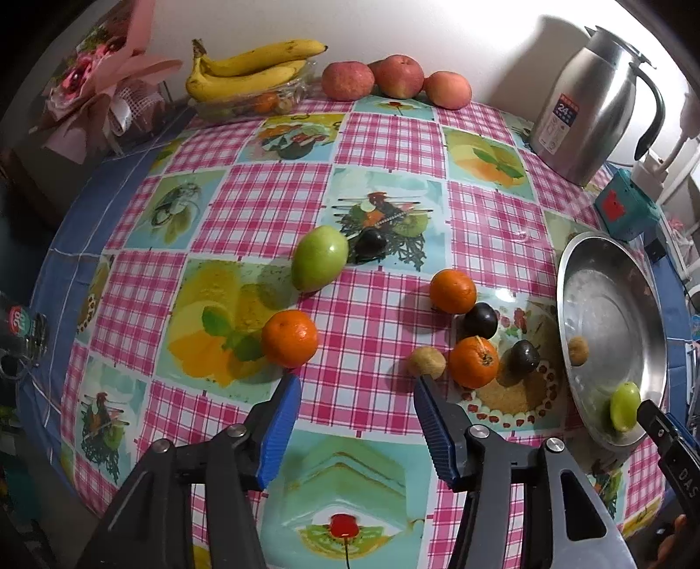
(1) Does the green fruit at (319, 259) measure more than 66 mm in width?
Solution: no
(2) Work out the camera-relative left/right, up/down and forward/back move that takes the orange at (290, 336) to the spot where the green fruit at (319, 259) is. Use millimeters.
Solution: 16 right, 52 up, 18 forward
